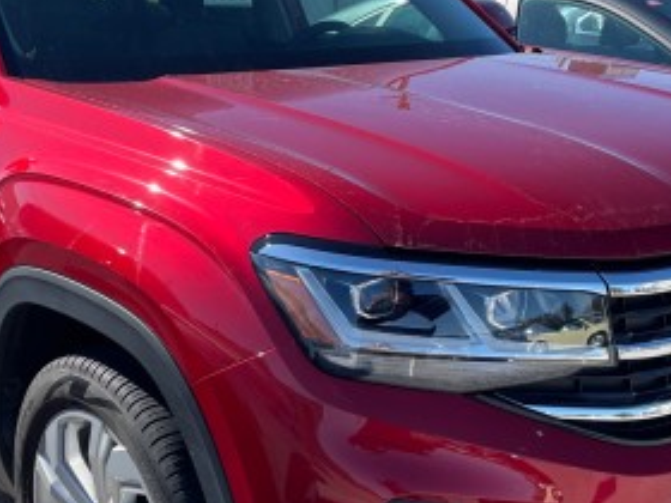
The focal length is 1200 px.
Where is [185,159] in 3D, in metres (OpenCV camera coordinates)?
(-0.28, -0.17, 2.22)

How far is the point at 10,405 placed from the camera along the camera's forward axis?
2808 mm

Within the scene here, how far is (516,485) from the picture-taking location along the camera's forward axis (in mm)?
1923

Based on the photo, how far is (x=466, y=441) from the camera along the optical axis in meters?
1.92

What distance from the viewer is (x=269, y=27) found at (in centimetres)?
330

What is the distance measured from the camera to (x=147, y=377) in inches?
89.7

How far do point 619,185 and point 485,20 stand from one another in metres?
1.79

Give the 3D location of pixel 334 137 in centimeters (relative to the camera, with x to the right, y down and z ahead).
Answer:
(0, -22, 230)

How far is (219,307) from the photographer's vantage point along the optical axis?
6.69 ft

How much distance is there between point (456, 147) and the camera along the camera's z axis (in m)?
2.29

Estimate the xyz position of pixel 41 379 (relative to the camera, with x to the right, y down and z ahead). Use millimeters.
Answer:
(-619, 271, 2523)

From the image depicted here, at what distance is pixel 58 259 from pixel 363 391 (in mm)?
776

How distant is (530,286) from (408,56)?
1.50 metres

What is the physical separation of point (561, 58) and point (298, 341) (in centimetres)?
185

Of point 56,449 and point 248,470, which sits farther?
point 56,449

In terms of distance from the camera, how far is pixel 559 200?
210 centimetres

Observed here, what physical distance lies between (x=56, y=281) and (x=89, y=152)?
266mm

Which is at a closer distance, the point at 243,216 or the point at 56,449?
the point at 243,216

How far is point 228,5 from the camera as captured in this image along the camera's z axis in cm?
331

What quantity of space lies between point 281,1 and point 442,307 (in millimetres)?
1710
